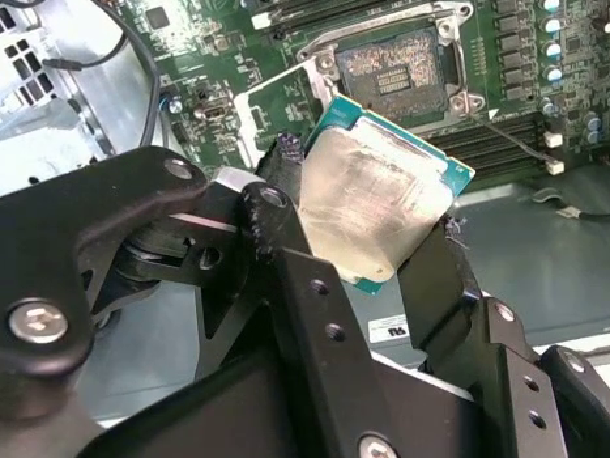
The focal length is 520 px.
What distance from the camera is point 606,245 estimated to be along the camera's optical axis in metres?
0.279

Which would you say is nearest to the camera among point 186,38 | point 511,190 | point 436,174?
point 436,174

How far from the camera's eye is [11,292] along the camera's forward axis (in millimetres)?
63

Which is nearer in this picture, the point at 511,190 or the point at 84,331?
the point at 84,331

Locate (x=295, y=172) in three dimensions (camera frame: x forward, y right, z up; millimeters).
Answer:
(130, -2, 14)

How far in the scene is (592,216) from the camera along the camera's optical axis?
29.7 centimetres

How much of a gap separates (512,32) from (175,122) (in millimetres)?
210

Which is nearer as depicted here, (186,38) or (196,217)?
(196,217)

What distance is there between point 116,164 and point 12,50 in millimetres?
262

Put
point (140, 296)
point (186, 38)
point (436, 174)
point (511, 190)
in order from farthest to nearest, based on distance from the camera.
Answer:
1. point (511, 190)
2. point (186, 38)
3. point (436, 174)
4. point (140, 296)

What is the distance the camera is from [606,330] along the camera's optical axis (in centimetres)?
23.1

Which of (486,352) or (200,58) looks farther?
(200,58)

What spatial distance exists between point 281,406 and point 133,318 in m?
0.311

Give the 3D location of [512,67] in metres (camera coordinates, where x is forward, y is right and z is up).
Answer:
(0.299, 0.122, 0.095)

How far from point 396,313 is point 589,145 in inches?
6.77

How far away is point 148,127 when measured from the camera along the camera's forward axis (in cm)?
29.4

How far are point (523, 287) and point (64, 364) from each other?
259 millimetres

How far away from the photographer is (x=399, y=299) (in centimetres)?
29.3

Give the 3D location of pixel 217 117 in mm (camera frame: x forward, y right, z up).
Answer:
(325, -54, 69)

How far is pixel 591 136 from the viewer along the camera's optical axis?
31.5 centimetres

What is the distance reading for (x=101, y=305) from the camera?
3.71 inches

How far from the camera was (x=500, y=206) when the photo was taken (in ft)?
1.111

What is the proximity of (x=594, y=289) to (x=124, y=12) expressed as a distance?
0.296 metres
